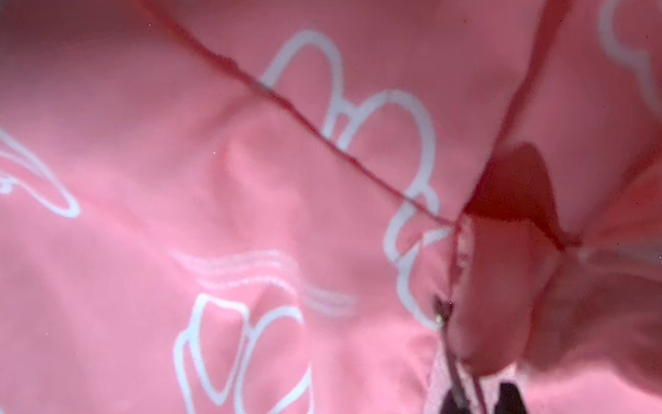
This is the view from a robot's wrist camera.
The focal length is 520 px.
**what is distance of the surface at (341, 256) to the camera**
about 10.5 cm

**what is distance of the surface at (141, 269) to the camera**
about 12.6 cm

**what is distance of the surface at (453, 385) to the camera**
about 10.0 cm

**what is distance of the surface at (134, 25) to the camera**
about 10.2 cm

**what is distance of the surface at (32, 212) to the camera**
about 12.8 cm

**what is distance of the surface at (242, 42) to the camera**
about 9.8 cm

